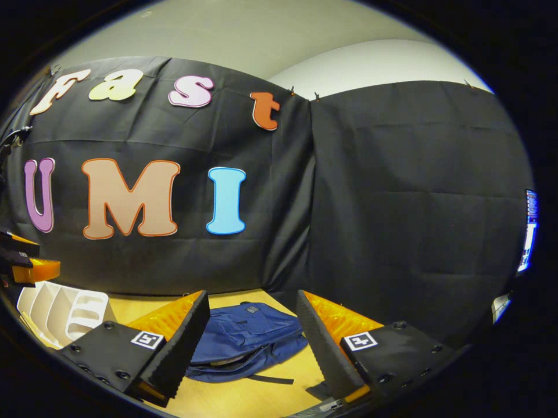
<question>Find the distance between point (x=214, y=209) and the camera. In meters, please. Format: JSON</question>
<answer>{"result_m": 0.692}</answer>
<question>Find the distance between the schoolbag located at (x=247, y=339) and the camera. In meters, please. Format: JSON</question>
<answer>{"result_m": 0.360}</answer>
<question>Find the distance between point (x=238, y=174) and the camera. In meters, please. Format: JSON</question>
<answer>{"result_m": 0.753}</answer>
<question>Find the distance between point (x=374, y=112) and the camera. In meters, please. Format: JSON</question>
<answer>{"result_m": 0.792}</answer>
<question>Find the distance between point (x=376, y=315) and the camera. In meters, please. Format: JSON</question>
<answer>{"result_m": 0.699}</answer>
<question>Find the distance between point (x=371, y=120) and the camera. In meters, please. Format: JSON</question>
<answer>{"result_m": 0.809}</answer>
